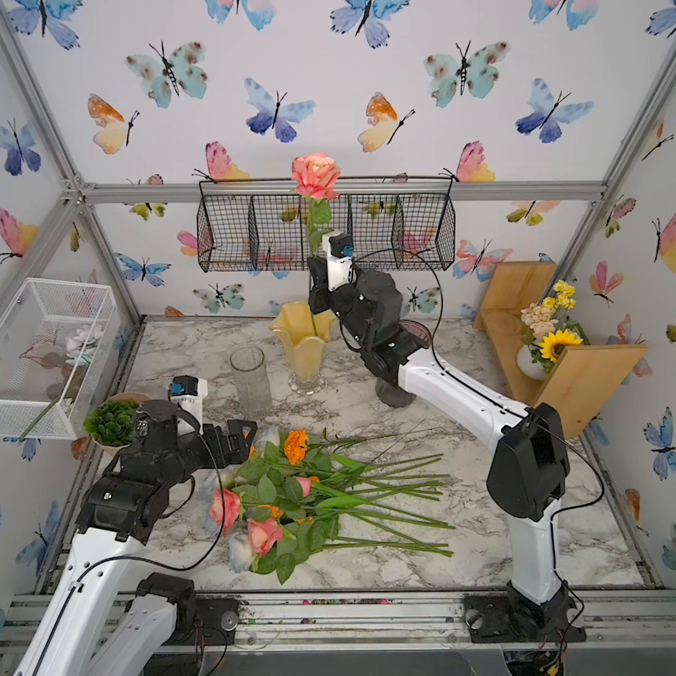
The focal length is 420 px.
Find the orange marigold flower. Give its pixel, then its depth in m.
(296, 443), 0.880 m
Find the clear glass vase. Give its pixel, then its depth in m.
(248, 361), 0.955 m
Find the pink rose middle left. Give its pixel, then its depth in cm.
(227, 503), 76.6 cm
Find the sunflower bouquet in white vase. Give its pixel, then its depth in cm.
(546, 338), 83.8 cm
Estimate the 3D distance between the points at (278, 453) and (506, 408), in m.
0.499
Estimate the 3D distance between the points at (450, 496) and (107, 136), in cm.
104.3
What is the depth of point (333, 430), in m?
1.004
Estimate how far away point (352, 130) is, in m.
0.886
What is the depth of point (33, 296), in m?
0.776
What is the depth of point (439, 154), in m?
0.921
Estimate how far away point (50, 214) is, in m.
0.894
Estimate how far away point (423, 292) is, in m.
1.183
